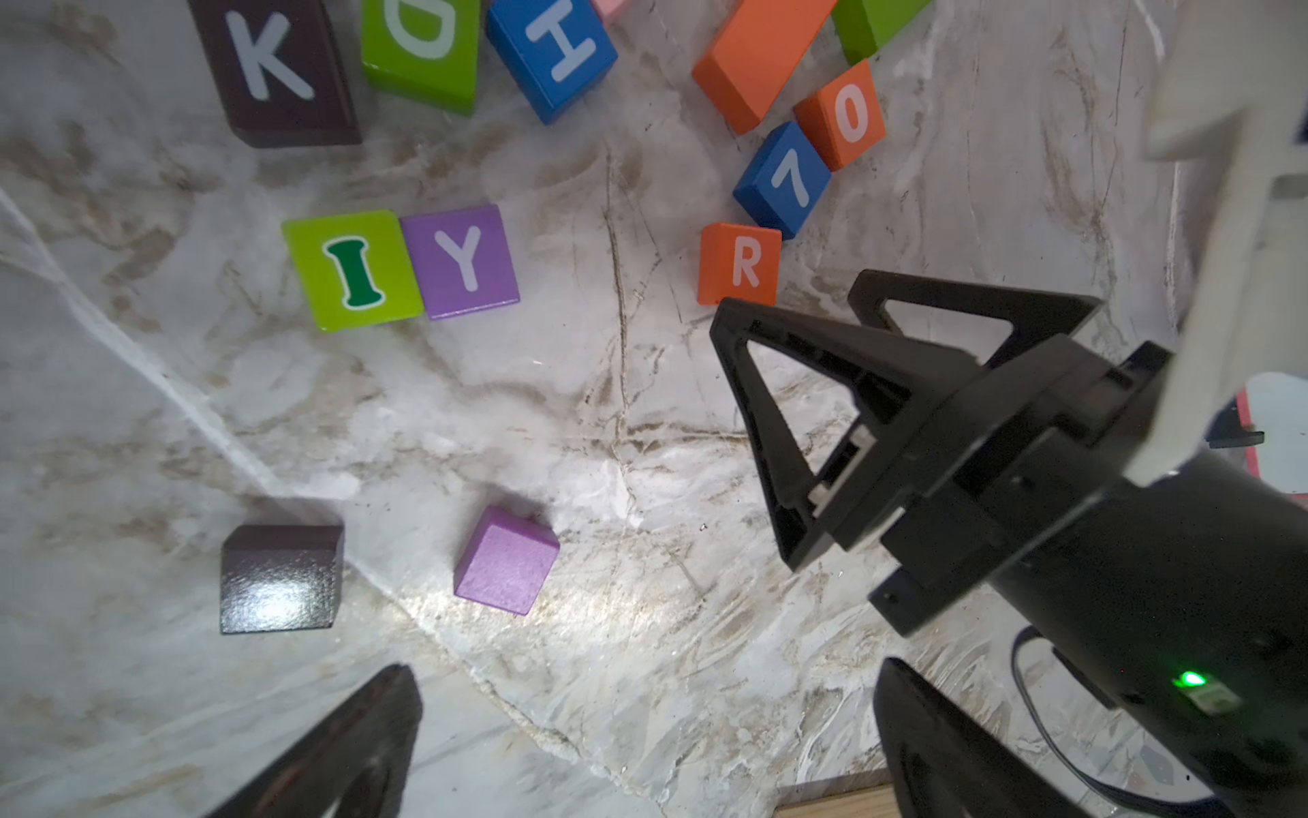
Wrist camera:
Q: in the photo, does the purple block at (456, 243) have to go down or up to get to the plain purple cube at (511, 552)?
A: Down
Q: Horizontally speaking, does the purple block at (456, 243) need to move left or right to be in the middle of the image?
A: Right
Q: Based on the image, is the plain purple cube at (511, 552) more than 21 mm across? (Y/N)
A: Y
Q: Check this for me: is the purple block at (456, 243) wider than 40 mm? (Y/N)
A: N
